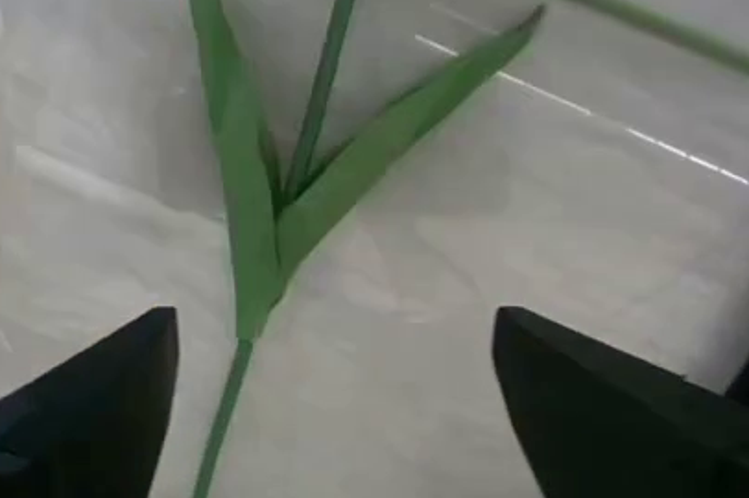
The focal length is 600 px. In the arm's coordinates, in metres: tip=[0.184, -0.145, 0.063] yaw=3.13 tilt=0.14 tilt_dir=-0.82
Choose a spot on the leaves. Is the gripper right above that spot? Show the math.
Leaves: at (259, 213)
Where the gripper would land: (351, 235)
Error right in the picture ≈ -0.027 m
Error up in the picture ≈ 0.008 m
Picture right, in the arm's axes = (cos(yaw), sin(yaw)) = (cos(3.13), sin(3.13)) = (-1.000, 0.012)
Picture up, in the arm's axes = (-sin(yaw), cos(yaw)) = (-0.012, -1.000)
Move = error right · picture right + error up · picture up = -0.027 · (-1.000, 0.012) + 0.008 · (-0.012, -1.000) = (0.027, -0.008) m
Target = tip + move = (0.184, -0.145) + (0.027, -0.008) = (0.211, -0.153) m
Length of the move = √(0.027² + (-0.008)²) = 0.028 m
Lined up (within 0.02 m)? 0.028 ≥ 0.02, so no
